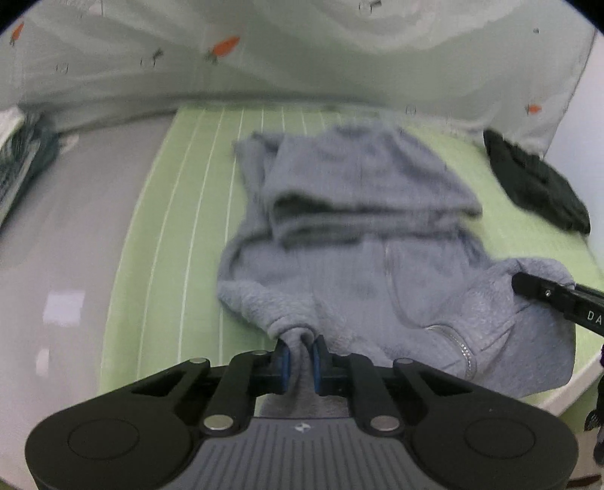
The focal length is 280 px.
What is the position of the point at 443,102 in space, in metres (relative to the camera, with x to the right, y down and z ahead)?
(0.356, -0.429, 0.537)

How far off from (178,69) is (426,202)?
0.476 metres

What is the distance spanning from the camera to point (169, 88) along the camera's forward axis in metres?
0.404

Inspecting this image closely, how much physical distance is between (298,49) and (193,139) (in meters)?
0.257

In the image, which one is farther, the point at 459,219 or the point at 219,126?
the point at 219,126

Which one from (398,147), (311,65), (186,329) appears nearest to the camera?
(186,329)

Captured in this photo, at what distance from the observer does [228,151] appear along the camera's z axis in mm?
390

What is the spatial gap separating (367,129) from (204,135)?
26.2 centimetres

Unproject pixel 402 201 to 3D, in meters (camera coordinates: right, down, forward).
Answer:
(0.122, -0.087, 0.316)

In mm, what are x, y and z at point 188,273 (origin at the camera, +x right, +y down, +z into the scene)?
(-114, -1, 268)

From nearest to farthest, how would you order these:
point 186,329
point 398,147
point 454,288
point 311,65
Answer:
point 186,329 → point 454,288 → point 398,147 → point 311,65

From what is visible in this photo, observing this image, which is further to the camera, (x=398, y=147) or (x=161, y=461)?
(x=398, y=147)

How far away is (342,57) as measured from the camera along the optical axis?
1.366 ft

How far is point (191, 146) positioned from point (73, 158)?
245 mm

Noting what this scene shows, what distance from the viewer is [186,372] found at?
0.084m

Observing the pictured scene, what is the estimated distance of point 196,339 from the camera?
0.233m

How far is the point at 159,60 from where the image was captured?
0.342 m

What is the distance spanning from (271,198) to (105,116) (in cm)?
47.2

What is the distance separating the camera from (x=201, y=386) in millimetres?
81

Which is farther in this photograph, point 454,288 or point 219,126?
point 219,126

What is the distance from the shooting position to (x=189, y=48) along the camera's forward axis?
13.31 inches

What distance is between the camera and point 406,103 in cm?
54.1

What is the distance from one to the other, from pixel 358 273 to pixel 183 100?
0.477 meters
